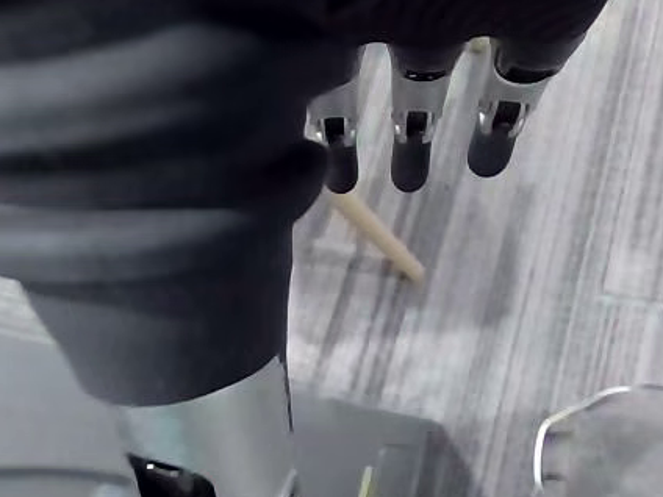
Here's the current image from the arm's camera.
Comparing point <593, 353> and point <626, 75>, the smaller distance from the camera belongs to point <593, 353>.
Point <662, 178> appears at a camera distance of 48.3 centimeters.
Point <533, 186> and point <662, 178> are 12.6 centimeters apart.
Point <468, 318> has a depth from the camera of 52.8 centimeters.
Relative to the camera, point <311, 371> sits at a depth of 60.5 centimeters.
Measured from the camera, the farther of point <344, 160> and point <533, 186> is point <533, 186>.
